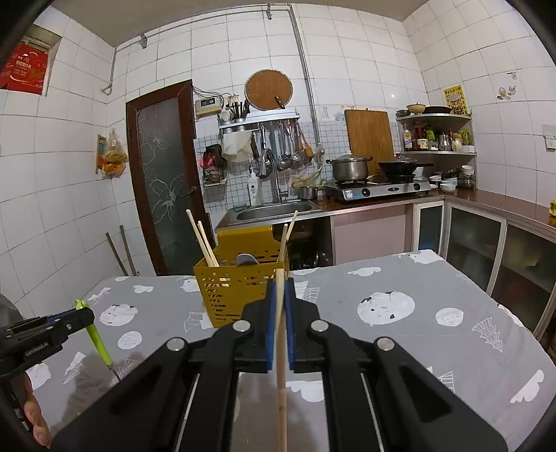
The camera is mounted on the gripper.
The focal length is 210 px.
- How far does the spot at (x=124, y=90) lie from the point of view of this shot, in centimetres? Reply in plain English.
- The spot at (x=124, y=90) has a depth from the camera of 125cm.
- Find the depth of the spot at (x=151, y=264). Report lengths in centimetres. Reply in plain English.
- In this image, the depth of the spot at (x=151, y=264) is roughly 169cm.
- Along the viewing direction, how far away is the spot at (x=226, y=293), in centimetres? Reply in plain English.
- From the lens, the spot at (x=226, y=293) is about 33cm away.
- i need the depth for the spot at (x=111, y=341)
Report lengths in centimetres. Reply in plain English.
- The spot at (x=111, y=341) lies at roughly 29cm from the camera.
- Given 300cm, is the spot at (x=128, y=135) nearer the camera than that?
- yes
